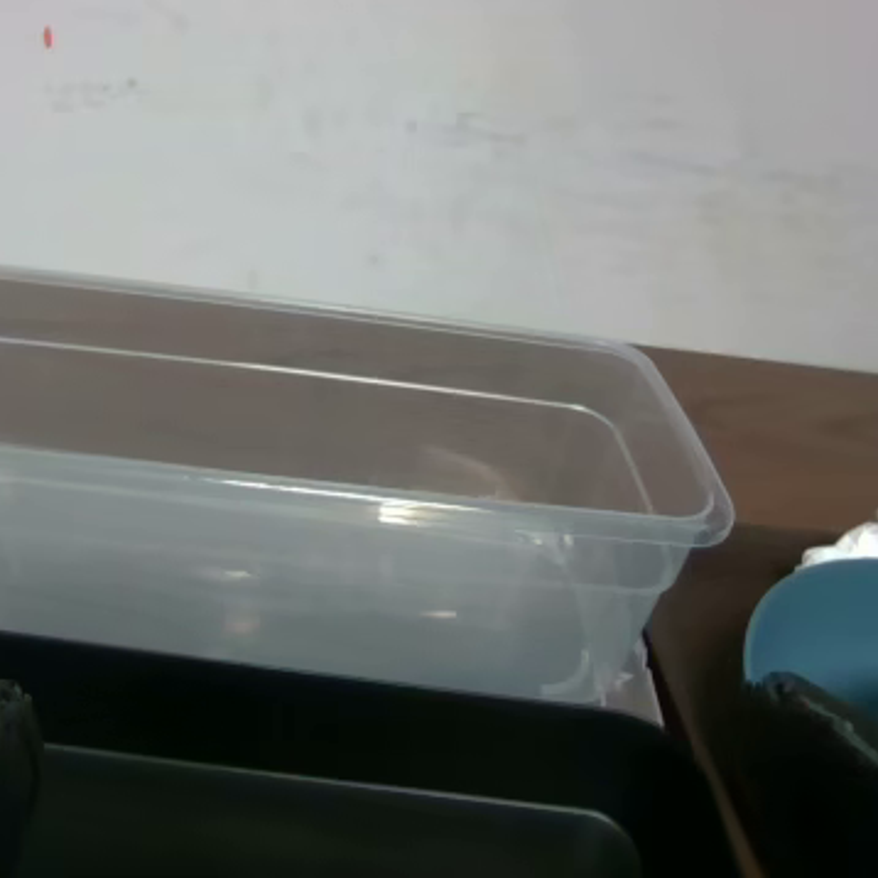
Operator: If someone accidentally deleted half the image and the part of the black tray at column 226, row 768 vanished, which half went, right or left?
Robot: Left
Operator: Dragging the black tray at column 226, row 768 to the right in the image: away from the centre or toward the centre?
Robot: Toward the centre
